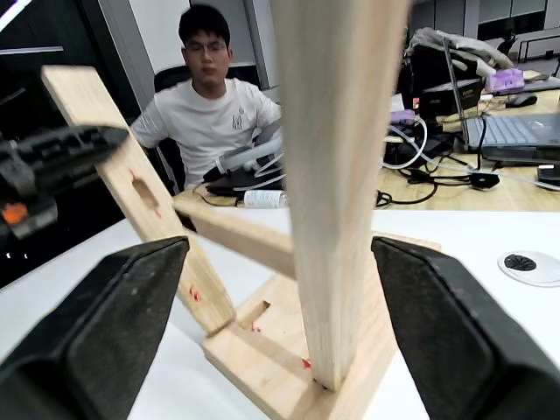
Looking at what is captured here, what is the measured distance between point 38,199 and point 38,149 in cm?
3.3

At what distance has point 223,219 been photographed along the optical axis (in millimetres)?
170

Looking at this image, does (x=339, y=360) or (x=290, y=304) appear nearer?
(x=339, y=360)

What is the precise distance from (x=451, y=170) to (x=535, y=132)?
0.286 meters

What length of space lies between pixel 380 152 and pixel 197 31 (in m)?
1.181

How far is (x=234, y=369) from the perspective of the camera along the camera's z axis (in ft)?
0.693

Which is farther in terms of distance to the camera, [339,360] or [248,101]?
[248,101]

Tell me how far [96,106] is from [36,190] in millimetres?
83

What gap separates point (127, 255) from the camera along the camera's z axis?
0.072 m

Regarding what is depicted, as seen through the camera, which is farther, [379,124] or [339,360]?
[339,360]

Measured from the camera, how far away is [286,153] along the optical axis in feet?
0.236

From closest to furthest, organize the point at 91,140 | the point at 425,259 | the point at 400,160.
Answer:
the point at 425,259 < the point at 91,140 < the point at 400,160

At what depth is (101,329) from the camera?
5.4cm

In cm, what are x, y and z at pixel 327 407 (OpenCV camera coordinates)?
(3.2, 11.8, 17.3)

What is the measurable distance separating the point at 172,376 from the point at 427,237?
13.31 inches

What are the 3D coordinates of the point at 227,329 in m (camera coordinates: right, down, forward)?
(-0.049, 0.097, 0.249)

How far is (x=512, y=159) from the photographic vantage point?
51.7 centimetres

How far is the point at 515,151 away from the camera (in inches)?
21.37

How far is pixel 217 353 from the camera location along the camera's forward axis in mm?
228

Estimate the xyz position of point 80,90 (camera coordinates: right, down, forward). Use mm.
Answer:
(-155, -105, 207)

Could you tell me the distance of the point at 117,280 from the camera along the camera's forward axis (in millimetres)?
62

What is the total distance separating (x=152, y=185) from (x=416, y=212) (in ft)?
1.229

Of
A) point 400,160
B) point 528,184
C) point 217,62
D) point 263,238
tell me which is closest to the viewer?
point 263,238
